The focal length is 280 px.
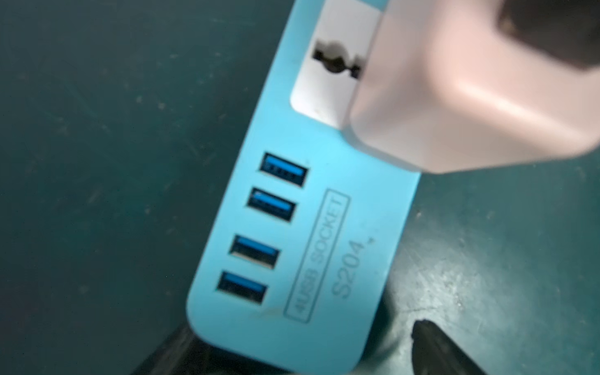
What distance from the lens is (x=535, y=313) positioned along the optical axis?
0.104 metres

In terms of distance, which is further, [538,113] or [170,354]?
[170,354]

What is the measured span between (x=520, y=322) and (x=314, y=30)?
0.406 feet

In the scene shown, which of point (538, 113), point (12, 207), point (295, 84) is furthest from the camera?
point (12, 207)

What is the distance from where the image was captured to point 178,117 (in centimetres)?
10.1

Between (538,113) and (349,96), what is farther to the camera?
(349,96)

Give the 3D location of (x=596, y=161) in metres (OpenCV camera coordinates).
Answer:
(0.119, -0.010, 0.105)

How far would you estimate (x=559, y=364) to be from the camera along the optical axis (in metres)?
0.105

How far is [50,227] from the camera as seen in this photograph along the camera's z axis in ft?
0.322

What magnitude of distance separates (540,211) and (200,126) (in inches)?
5.24

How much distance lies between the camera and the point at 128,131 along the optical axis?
0.100 meters

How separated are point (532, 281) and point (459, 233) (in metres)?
0.035

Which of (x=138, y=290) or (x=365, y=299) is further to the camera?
(x=138, y=290)

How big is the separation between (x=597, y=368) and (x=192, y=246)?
6.45 inches

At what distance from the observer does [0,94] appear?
98 mm

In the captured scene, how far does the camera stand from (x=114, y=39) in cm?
9.9

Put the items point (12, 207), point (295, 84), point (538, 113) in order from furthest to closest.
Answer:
point (12, 207) → point (295, 84) → point (538, 113)

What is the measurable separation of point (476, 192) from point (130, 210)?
0.414 ft

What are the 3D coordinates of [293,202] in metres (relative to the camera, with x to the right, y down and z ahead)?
(-0.002, 0.004, 0.075)

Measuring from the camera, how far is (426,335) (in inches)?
3.57

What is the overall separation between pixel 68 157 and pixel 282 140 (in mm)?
79

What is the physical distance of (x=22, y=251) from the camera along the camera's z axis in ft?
0.320

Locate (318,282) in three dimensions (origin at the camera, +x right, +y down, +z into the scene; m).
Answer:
(0.005, 0.024, 0.074)
